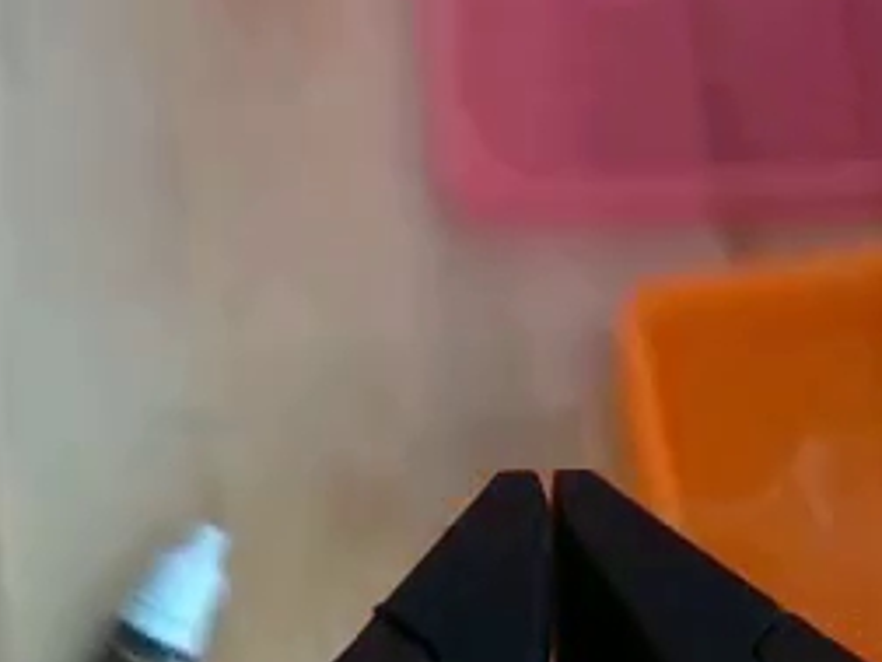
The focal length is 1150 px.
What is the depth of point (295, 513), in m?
0.260
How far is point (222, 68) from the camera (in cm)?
27.2
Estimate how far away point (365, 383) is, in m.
0.267
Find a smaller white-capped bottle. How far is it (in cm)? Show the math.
Position in the image: (162, 628)
Edge pixels: (120, 616), (201, 657)
Apparent size = sqrt((201 - 120)^2 + (657 - 616)^2) = 91 px
True size: about 1.9 cm
Depth = focal length * true size / apparent size = 1150 * 1.9 / 91 = 24.0 cm
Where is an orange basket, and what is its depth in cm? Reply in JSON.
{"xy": [806, 464], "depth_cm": 28.2}
